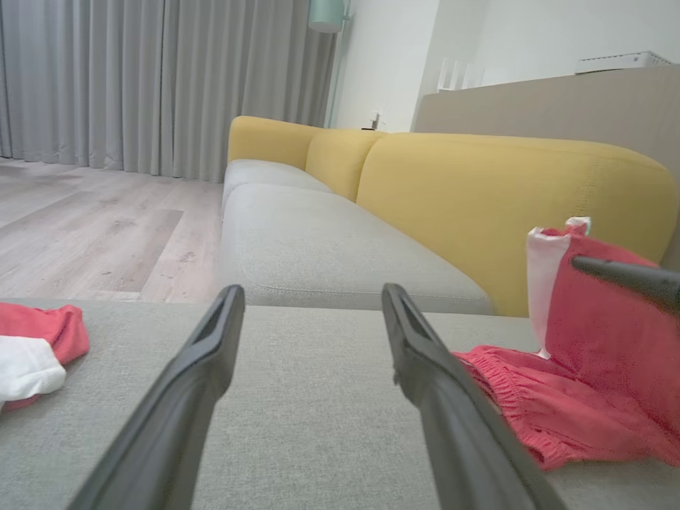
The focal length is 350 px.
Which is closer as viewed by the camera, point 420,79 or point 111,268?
point 111,268

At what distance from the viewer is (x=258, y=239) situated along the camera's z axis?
0.780 meters

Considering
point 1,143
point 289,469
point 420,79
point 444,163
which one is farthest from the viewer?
point 1,143

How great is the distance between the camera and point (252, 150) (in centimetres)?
275.6

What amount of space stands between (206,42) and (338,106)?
4.504ft

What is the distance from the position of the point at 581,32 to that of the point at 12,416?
186.0 cm

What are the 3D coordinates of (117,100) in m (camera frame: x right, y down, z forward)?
(-2.077, -1.459, 3.098)

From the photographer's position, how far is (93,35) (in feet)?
9.462

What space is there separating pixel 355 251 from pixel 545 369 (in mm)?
485

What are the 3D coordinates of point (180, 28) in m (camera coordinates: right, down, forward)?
(-1.448, -2.073, 3.080)

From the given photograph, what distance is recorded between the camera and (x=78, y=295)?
105.3cm

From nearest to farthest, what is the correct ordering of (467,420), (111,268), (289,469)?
(467,420) → (289,469) → (111,268)

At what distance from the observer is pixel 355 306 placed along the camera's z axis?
641 millimetres

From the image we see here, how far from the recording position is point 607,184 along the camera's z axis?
681mm

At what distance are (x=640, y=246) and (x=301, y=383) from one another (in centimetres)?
79.2

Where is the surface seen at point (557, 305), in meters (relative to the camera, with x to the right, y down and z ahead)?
(0.208, 0.049, 0.342)

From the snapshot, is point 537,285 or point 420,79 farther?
point 420,79

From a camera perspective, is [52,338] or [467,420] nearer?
[467,420]

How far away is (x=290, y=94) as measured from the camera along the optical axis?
3547 mm

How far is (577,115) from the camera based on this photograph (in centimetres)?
104.3

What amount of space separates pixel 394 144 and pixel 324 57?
8.526 feet

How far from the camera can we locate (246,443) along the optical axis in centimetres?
22.9

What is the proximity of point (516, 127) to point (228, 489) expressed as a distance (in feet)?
4.564
